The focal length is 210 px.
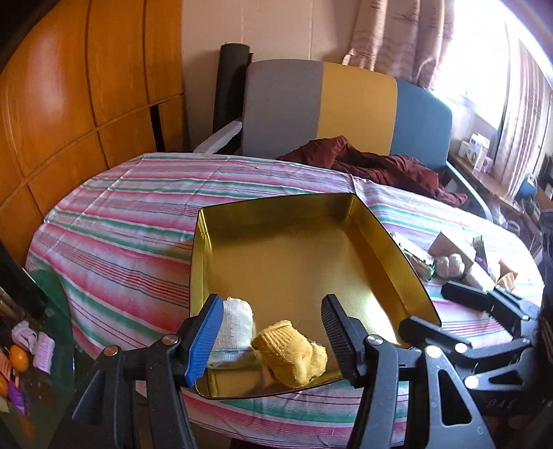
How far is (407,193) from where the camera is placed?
49.4 centimetres

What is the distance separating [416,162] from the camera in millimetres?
594

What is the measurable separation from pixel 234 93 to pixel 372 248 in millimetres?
1063

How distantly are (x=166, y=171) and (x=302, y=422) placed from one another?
637 millimetres

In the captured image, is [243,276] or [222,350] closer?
[222,350]

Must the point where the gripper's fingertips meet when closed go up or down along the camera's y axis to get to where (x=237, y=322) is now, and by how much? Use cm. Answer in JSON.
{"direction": "down", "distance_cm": 4.7}

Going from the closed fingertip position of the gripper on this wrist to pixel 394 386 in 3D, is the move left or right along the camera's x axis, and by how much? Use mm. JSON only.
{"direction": "right", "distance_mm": 38}

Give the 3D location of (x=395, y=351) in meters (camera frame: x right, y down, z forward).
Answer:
(0.046, 0.041, 0.062)

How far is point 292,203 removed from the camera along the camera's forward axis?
35.9 centimetres

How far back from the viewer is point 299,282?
0.291m

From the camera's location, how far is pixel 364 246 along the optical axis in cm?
34.0

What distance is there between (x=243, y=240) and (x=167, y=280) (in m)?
0.138

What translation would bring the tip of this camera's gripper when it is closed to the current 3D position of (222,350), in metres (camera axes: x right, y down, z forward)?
(-0.047, 0.068, 0.049)

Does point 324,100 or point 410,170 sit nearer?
point 410,170

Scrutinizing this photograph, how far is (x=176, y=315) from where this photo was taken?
0.246m

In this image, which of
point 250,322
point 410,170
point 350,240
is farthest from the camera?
point 410,170

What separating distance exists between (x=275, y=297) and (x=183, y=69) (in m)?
1.514

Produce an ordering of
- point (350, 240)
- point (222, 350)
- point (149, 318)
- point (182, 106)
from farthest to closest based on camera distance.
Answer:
point (182, 106), point (350, 240), point (149, 318), point (222, 350)

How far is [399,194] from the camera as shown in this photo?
482 millimetres

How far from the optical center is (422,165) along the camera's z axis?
23.32 inches

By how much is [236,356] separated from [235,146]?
106.8cm

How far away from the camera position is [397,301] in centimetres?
26.3

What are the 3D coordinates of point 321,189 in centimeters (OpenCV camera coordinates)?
(11.2, -11.7, 46.2)

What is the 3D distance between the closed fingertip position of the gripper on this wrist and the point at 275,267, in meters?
0.179

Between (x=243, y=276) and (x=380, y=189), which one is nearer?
(x=243, y=276)

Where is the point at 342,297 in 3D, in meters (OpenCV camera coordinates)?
(0.096, 0.076, 0.274)

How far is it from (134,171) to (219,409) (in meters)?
0.668
